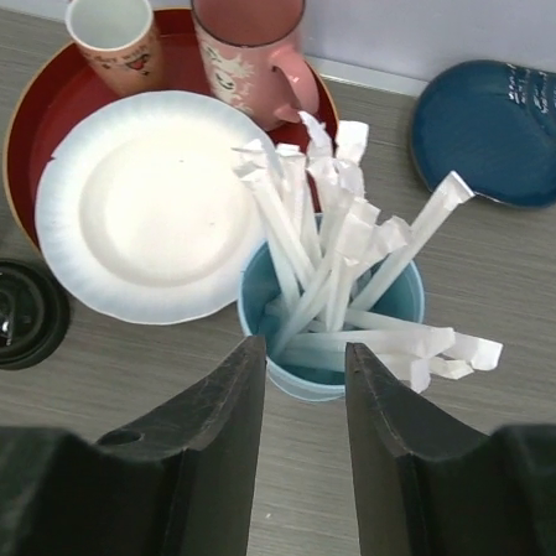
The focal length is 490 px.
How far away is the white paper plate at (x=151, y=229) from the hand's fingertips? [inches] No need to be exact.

I'd put it at 13 inches.

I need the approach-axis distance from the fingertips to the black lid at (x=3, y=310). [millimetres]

Around 150 millimetres forward.

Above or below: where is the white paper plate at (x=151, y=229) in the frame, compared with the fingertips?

The white paper plate at (x=151, y=229) appears above the fingertips in the frame.

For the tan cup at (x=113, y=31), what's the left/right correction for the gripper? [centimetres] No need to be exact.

About 17 centimetres to the left, I think.

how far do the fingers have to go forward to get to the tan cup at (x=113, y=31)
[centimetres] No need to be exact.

Still 35 centimetres.

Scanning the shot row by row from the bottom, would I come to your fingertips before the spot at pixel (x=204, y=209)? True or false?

True.

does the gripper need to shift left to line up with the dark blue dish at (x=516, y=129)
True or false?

False.

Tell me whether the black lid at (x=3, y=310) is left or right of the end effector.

My answer: left.

